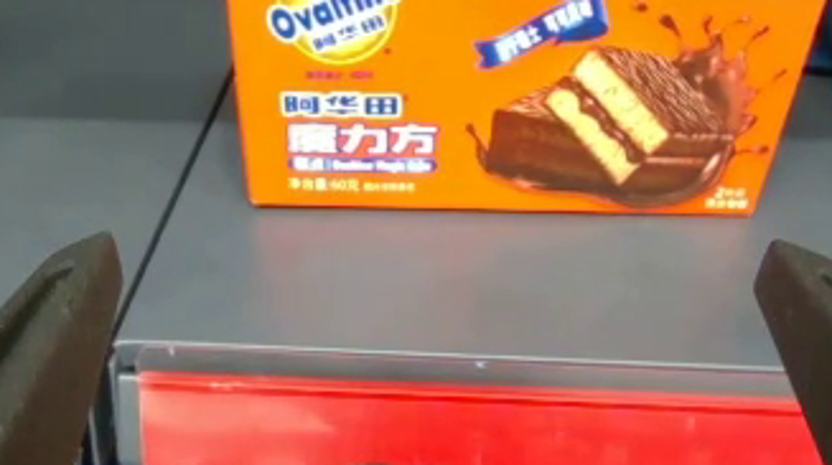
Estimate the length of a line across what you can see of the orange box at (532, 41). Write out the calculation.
Real size: about 18.2 cm
Edge pixels: (232, 35), (807, 47)
Size in the image = sqrt((807 - 232)^2 + (47 - 35)^2) = 575 px
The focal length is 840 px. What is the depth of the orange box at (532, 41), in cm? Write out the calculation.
Depth = focal length * real size / size in the image = 840 * 18.2 / 575 = 26.6 cm
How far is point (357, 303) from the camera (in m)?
0.259
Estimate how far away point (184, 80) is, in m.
0.376
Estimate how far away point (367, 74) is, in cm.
26.5
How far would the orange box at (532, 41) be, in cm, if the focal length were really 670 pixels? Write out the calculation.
Depth = focal length * real size / size in the image = 670 * 18.2 / 575 = 21.2 cm
